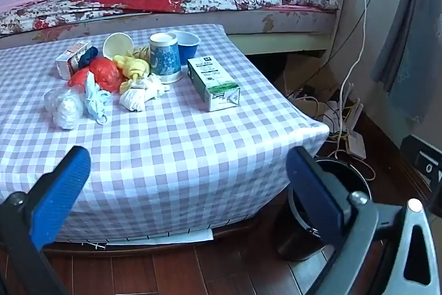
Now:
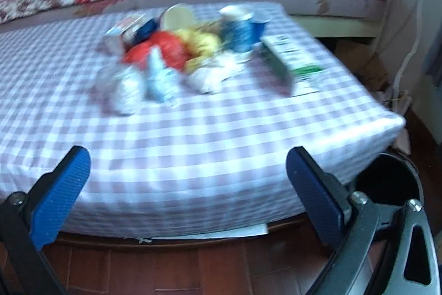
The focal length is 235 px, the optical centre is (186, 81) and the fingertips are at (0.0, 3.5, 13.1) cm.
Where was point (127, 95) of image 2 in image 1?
[67, 113]
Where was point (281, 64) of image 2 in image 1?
[201, 84]
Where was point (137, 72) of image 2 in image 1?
[76, 94]
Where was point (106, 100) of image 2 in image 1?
[52, 118]
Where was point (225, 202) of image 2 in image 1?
[148, 204]
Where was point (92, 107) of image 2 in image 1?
[42, 124]
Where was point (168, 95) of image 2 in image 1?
[100, 113]
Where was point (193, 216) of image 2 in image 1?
[125, 217]
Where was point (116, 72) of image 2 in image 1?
[59, 94]
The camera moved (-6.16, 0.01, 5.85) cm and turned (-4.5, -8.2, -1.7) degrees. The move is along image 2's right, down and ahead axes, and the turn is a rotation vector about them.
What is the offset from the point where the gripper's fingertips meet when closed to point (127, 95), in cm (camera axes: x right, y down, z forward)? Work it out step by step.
Same point in image 1: (67, 113)
Lens distortion: too large to triangulate
Estimated depth ≈ 29.8 cm
Right of the camera = (x − centre x) × depth ÷ focal length = (127 − 186) × 29.8 ÷ 235 = -7.5 cm
Down from the camera = (y − centre y) × depth ÷ focal length = (95 − 81) × 29.8 ÷ 235 = 1.8 cm
From the fingertips = (right, down, depth) − fingertips = (-7.5, 1.8, 29.8) − (0.0, 3.5, 13.1) = (-7.5, -1.7, 16.7) cm
Between the fingers? no
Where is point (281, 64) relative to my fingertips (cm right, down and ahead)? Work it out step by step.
Same point in image 1: (201, 84)
Lens distortion: too large to triangulate
Estimated depth ≈ 33.4 cm
Right of the camera ≈ 14.4 cm
Down from the camera ≈ -2.5 cm
From the fingertips = (right, down, depth) − fingertips = (14.4, -2.5, 33.4) − (0.0, 3.5, 13.1) = (14.4, -6.0, 20.3) cm
Between the fingers? no
